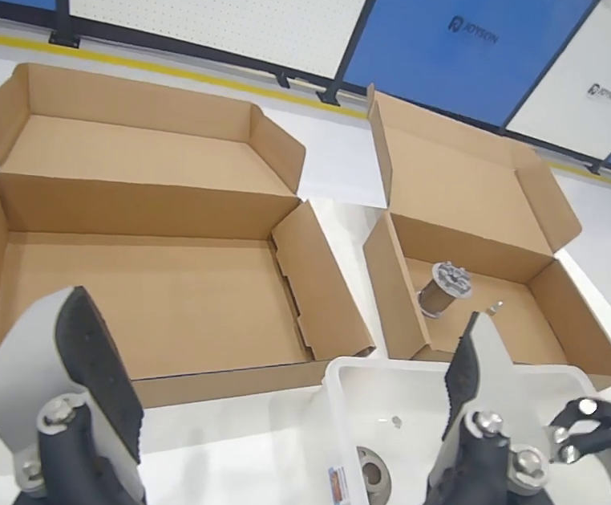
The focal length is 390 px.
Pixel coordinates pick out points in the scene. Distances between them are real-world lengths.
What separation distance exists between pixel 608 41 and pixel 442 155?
2.61 metres

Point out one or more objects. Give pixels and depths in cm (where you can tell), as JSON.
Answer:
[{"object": "bin", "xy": [337, 376], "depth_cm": 28.1}, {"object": "hub", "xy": [373, 476]}]

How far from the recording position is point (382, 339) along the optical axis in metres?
0.45

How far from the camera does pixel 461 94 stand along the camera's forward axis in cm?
243.6

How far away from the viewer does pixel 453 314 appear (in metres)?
0.54

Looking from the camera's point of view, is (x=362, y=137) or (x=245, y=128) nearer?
(x=245, y=128)

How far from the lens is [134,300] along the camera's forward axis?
364mm

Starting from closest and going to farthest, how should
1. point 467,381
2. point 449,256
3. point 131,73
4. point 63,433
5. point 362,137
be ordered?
point 63,433 < point 467,381 < point 449,256 < point 131,73 < point 362,137

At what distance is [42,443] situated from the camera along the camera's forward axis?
0.07m

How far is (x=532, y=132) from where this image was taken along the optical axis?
277.7 cm

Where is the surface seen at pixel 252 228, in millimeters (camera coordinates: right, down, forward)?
(-64, -29, 473)

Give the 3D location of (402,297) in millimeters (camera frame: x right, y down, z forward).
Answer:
(107, 50, 436)

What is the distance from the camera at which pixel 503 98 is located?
2.53 m

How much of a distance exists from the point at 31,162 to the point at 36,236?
0.07 meters

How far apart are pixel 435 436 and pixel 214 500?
9.52 inches

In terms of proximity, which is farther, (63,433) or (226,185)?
(226,185)

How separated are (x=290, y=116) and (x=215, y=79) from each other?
0.41m

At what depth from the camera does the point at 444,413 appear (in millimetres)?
411
